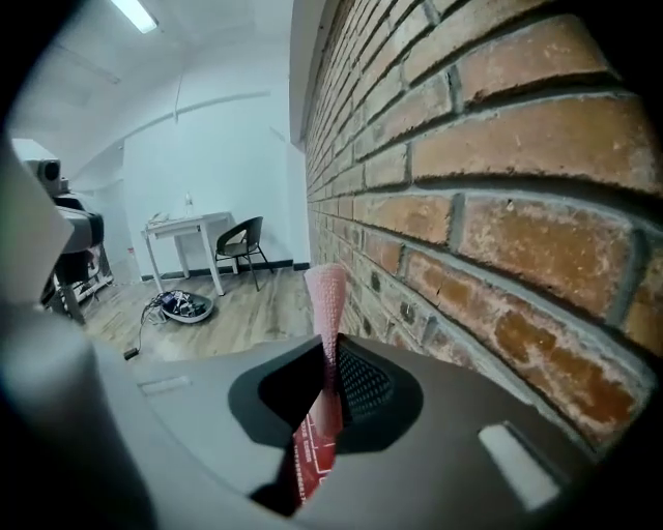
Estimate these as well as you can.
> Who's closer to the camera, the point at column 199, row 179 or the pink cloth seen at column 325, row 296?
pink cloth seen at column 325, row 296
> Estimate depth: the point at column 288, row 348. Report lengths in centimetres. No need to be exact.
8
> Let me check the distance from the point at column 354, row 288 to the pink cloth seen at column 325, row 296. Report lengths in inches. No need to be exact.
11
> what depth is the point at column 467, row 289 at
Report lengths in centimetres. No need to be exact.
10
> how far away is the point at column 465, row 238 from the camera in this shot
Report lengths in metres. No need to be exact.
0.10
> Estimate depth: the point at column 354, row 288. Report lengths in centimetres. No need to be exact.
37
